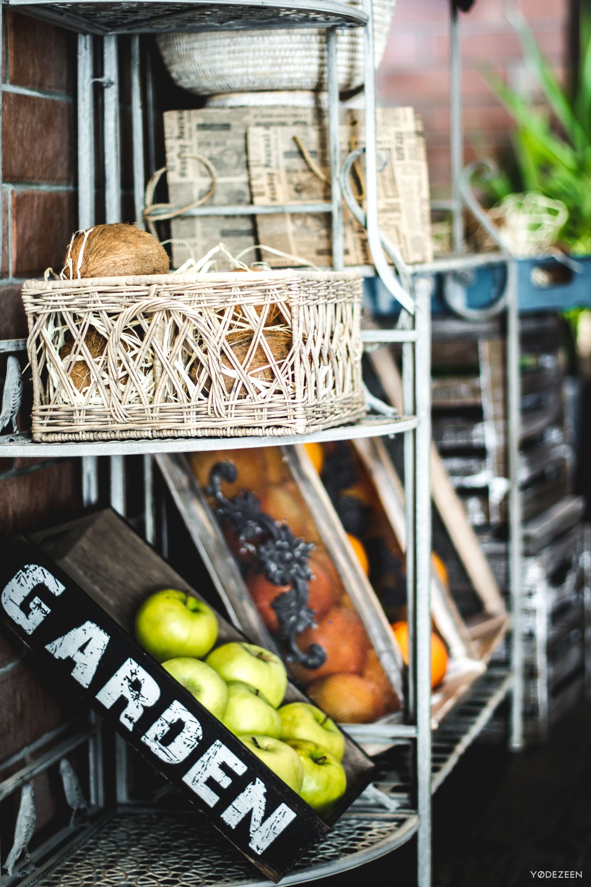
Question: Would you say the black metal ornament at pixel x=272, y=560 or the brown coconut husk at pixel x=115, y=253 is farther from the camera?
Answer: The black metal ornament.

Question: Where along the depth axis is the green apple at pixel x=176, y=625, counting from the camera? I need it in meters.
Answer: 1.58 meters.

Question: does the spot at pixel x=5, y=721 sit further than 2.3 meters away from the lens
Answer yes or no.
Answer: No.

Question: The spot at pixel x=4, y=582 — depth? I need it in meters.
Answer: 1.50 meters.

Question: Looking at this photo, what's the depth of the spot at pixel x=26, y=258? I need it in meters.
Answer: 1.57 meters.

